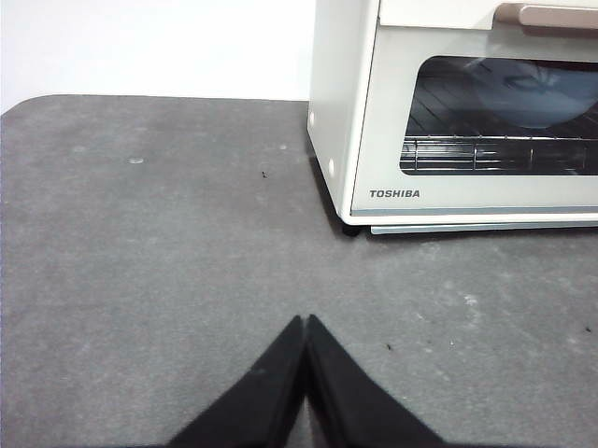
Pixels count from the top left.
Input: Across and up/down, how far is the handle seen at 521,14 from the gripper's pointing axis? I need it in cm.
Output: Move 12.4 cm to the right and 9.9 cm up.
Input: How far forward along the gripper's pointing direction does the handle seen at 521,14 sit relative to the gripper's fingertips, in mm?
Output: Approximately 169 mm.
